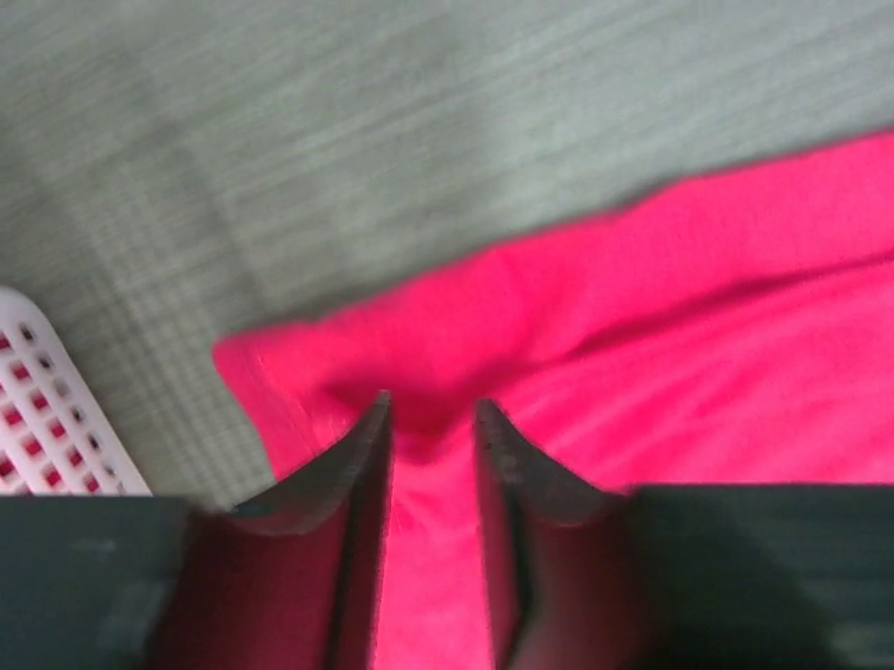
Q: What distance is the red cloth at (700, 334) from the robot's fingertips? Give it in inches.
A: It measures 3.8 in.
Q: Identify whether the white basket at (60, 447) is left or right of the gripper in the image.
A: Left, judging by the image.
